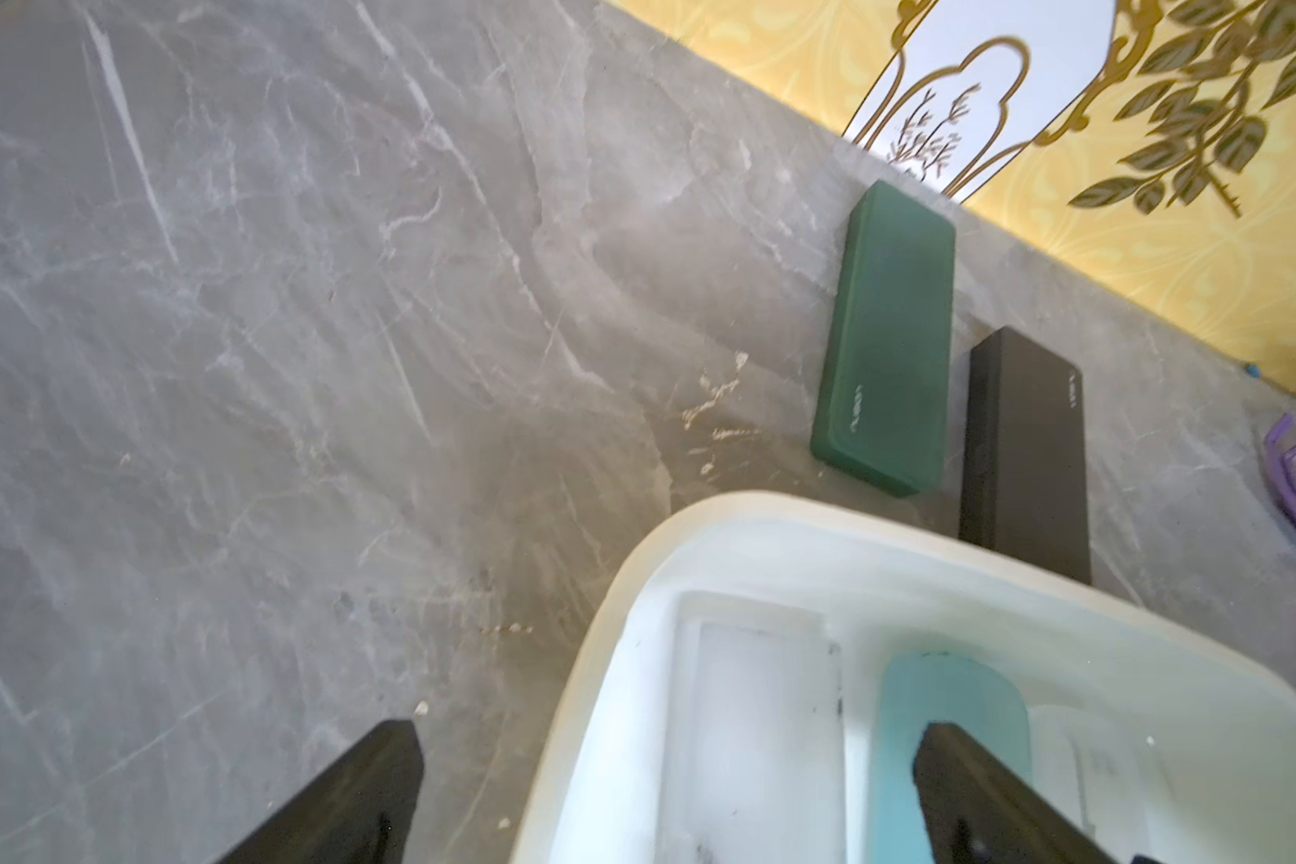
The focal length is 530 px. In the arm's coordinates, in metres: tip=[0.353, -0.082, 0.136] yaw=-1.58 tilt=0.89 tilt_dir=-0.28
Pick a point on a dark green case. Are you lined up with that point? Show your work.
Dark green case: at (882, 400)
Spot straight below the gripper: (599, 728)
Gap right in the picture ≈ 0.166 m
Gap up in the picture ≈ 0.147 m
Picture right, in the arm's axes = (cos(yaw), sin(yaw)) = (cos(-1.58), sin(-1.58)) = (-0.009, -1.000)
Picture up, in the arm's axes = (-sin(yaw), cos(yaw)) = (1.000, -0.009)
Move = gap right * picture right + gap up * picture up = 0.166 * (-0.009, -1.000) + 0.147 * (1.000, -0.009) = (0.146, -0.167) m
Goal = tip + move = (0.353, -0.082) + (0.146, -0.167) = (0.499, -0.249) m
Length of the move = sqrt(0.146^2 + (-0.167)^2) = 0.222 m
Lined up (within 0.02 m)? 0.222 >= 0.02, so no
